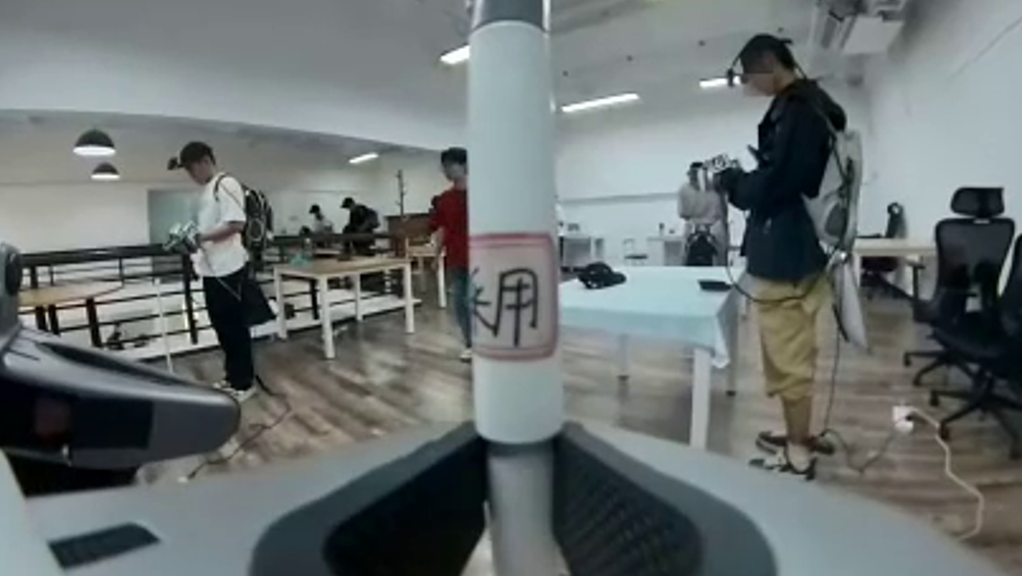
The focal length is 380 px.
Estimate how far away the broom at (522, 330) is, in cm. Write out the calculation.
True span ≈ 2.3 cm
Edges: (471, 331), (558, 330)
Span in pixels = sqrt((558 - 471)^2 + (331 - 330)^2) = 87 px
Depth = focal length * true span / span in pixels = 380 * 2.3 / 87 = 10.0 cm
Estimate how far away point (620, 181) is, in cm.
618.0
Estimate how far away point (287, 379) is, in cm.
243.3
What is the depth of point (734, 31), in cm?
408.5
